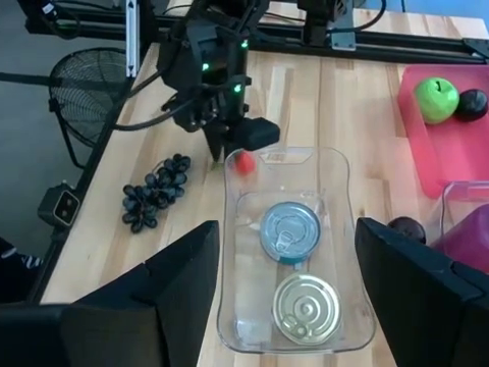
the can at (307,311) width across - 8.2 cm
